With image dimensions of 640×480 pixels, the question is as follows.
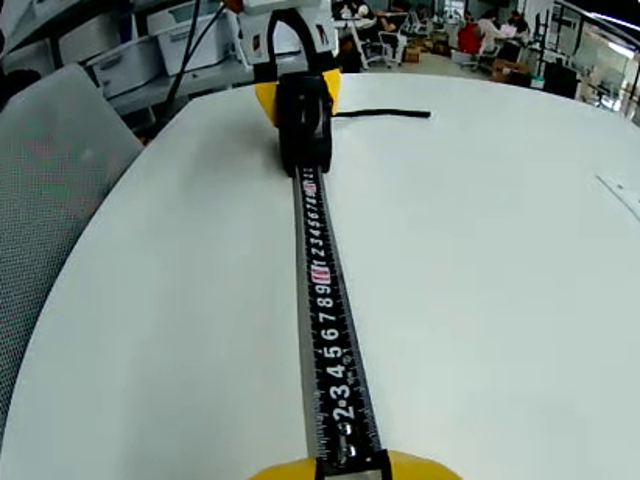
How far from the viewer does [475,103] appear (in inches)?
18.09

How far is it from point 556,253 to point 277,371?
0.667 feet

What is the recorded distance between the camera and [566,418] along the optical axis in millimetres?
107

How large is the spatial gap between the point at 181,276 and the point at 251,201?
0.281ft

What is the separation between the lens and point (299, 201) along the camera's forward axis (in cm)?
23.6

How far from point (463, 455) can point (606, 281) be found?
0.563ft

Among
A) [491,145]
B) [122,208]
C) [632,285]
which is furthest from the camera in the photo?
[491,145]

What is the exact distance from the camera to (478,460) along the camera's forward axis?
10.2 centimetres

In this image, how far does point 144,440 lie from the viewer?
121mm

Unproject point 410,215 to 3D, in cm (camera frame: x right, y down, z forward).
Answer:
(6.4, -1.8, 23.0)

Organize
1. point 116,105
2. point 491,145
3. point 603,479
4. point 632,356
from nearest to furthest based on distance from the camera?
1. point 603,479
2. point 632,356
3. point 491,145
4. point 116,105

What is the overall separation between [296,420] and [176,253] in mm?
150

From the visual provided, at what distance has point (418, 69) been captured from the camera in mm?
3860

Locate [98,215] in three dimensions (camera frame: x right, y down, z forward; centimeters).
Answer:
(-22.8, -3.6, 28.7)

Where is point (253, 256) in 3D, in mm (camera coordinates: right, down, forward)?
(-43, 10, 210)

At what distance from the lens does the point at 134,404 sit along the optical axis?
0.14 m

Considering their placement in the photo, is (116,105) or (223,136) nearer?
(223,136)

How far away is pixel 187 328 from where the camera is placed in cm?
17.1

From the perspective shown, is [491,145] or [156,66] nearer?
[491,145]

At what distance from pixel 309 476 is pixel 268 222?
182 mm

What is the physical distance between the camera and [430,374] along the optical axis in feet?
0.45

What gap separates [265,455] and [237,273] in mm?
112
